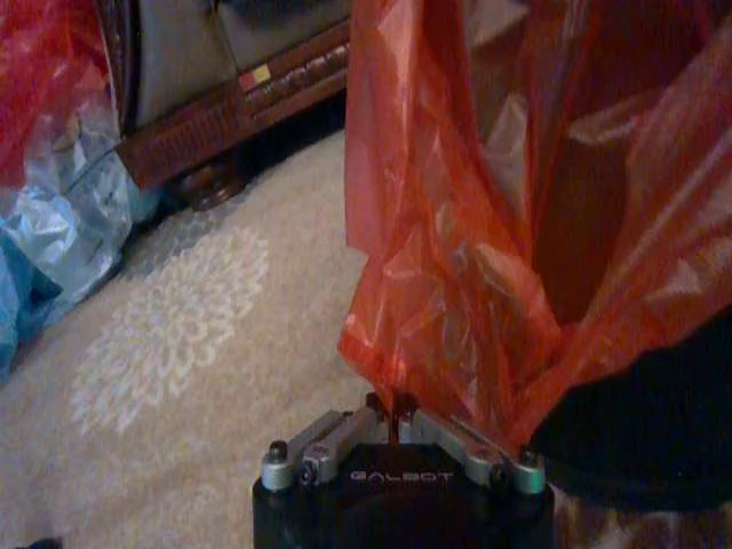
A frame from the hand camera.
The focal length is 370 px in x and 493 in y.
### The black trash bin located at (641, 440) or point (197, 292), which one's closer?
the black trash bin located at (641, 440)

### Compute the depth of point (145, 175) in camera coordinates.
~73.8cm

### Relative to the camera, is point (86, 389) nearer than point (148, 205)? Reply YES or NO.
YES

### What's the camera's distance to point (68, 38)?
~70.5cm

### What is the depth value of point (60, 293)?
~71.1cm

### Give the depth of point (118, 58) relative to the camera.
~64.4cm

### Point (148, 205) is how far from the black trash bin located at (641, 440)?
~88.4cm

